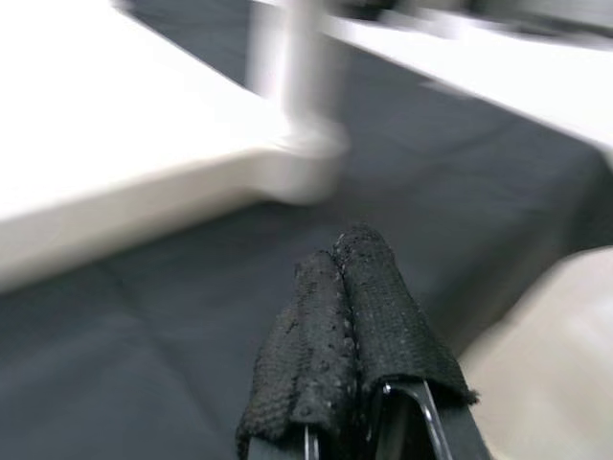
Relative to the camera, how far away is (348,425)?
0.056 m

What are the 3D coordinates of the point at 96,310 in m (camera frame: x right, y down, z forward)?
(-0.092, 0.035, 0.166)

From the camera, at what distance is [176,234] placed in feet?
0.682

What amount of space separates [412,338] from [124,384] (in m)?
0.124

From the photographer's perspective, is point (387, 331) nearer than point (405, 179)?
Yes

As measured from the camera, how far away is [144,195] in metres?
0.201

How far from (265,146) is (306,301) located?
176mm

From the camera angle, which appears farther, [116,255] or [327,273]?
[116,255]

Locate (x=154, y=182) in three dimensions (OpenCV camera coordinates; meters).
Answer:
(-0.081, -0.024, 0.202)

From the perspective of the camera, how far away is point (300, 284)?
0.078 meters

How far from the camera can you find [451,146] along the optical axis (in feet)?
1.146

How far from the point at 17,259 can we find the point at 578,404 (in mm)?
1003

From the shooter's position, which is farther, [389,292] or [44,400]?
[44,400]

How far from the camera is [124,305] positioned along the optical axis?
6.71 inches

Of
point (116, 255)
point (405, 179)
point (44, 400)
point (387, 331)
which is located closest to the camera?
point (387, 331)

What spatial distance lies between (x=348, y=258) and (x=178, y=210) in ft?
0.521

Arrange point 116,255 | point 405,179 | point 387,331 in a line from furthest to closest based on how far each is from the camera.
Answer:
point 405,179
point 116,255
point 387,331

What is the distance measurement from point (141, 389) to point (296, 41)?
17.7 centimetres

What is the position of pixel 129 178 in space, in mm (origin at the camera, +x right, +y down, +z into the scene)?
(-90, -25, 193)

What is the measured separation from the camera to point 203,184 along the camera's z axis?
22.3 cm

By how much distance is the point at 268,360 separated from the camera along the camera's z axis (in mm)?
62

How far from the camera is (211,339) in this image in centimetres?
16.3

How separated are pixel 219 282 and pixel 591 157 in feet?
1.286
